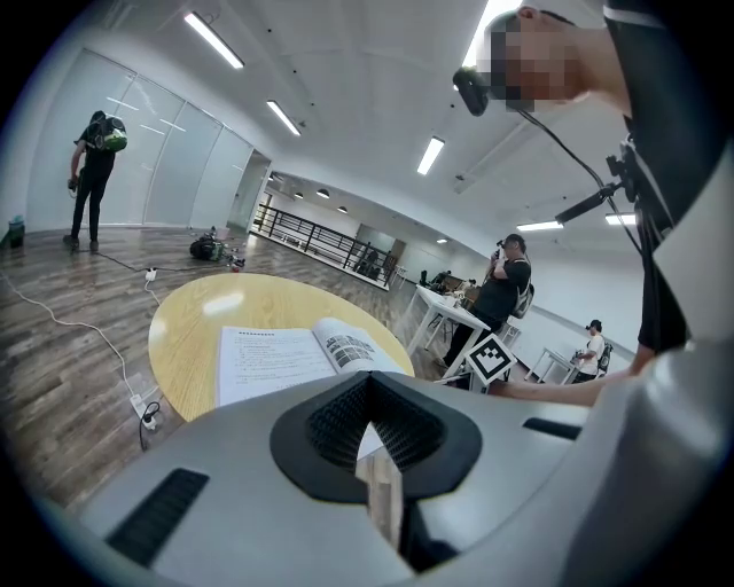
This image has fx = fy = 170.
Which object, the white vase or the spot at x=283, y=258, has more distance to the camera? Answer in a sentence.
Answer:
I don't see a white vase.
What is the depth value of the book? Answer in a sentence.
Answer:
From the look of it, the book is 28 centimetres from the camera.
